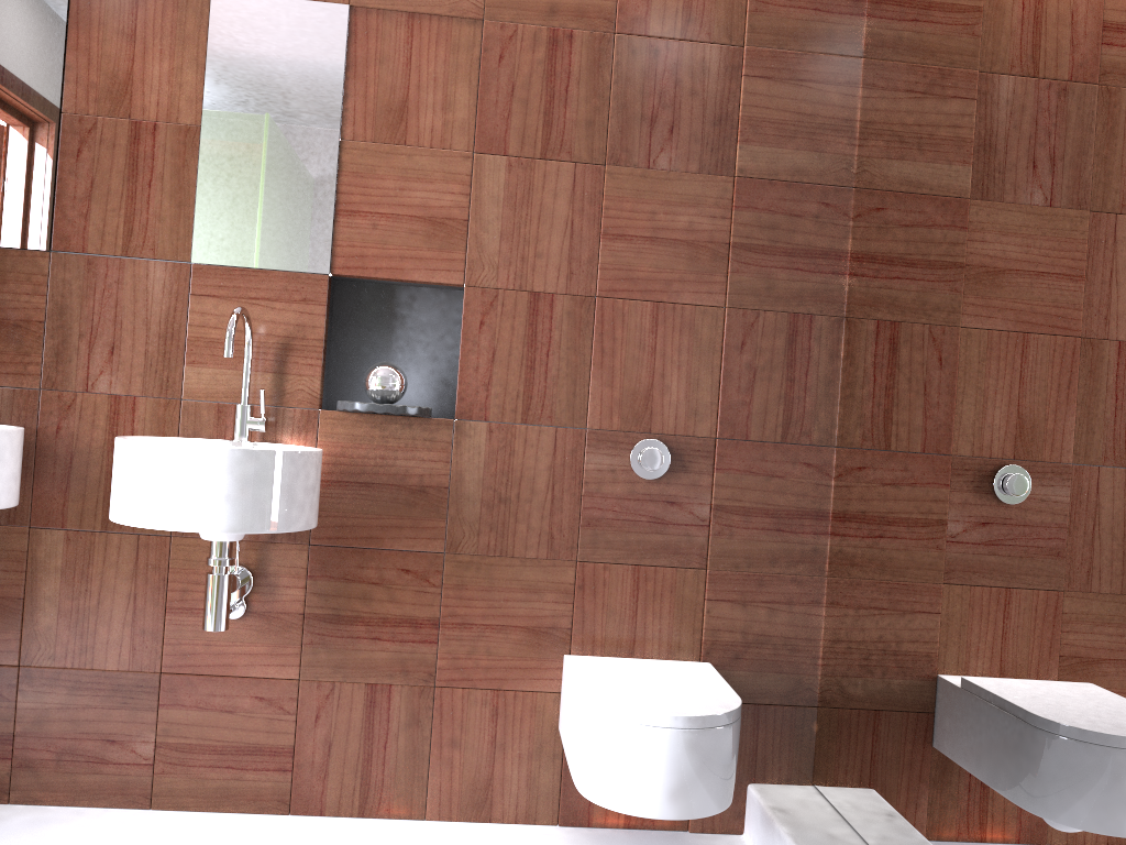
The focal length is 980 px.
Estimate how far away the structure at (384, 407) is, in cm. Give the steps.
Endpoints: (336, 405), (432, 412)
Real span: about 22.5 cm
Span in pixels = sqrt((432 - 336)^2 + (412 - 405)^2) = 96 px
Distance from the camera = focal length * real span / span in pixels = 980 * 22.5 / 96 = 229.7 cm
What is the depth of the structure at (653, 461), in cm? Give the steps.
Endpoints: (629, 459), (671, 459)
Real span: about 9.9 cm
Span in pixels = 671 - 629 = 42 px
Distance from the camera = focal length * real span / span in pixels = 980 * 9.9 / 42 = 231.0 cm
